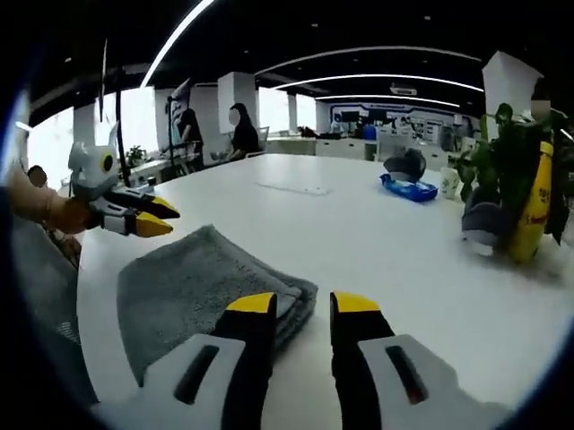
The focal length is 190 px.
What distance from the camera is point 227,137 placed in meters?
3.35

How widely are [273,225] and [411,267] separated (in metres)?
0.24

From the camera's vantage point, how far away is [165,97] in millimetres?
3077

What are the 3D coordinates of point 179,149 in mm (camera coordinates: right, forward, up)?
(-1401, 1856, 708)

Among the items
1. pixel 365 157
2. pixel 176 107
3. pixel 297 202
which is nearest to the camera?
pixel 297 202

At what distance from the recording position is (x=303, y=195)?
0.47 meters

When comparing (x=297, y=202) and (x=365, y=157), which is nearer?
(x=297, y=202)

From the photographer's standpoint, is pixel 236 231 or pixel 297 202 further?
pixel 297 202

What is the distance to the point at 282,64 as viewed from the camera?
3592 mm

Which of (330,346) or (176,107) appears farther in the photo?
(176,107)

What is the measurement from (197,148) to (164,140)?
7.349ft

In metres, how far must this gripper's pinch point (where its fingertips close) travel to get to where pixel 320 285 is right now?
0.08

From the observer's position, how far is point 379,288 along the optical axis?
0.611ft

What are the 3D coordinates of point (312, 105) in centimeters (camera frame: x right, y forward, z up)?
(51.4, 590.5, 361.3)

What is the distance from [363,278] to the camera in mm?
206

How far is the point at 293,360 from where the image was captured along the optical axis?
11.8 centimetres

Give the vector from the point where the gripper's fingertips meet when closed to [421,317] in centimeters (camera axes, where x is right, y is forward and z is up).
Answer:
(11.3, 1.0, -5.5)

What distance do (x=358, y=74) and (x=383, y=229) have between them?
17.692 ft

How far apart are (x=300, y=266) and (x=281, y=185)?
354mm

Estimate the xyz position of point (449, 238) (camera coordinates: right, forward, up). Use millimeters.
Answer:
(269, 253, -53)

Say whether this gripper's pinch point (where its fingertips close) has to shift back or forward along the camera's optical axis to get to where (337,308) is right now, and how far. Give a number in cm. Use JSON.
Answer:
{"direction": "back", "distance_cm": 3.7}

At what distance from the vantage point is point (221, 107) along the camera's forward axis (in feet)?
12.87

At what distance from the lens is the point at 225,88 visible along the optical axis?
3679 mm

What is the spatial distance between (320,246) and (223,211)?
0.24 meters

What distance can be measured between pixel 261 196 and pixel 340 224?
234mm

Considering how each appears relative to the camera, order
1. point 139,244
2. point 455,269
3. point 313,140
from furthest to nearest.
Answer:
point 313,140 > point 139,244 > point 455,269

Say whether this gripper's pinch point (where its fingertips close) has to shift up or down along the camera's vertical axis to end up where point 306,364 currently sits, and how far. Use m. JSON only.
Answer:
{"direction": "down", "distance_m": 0.071}
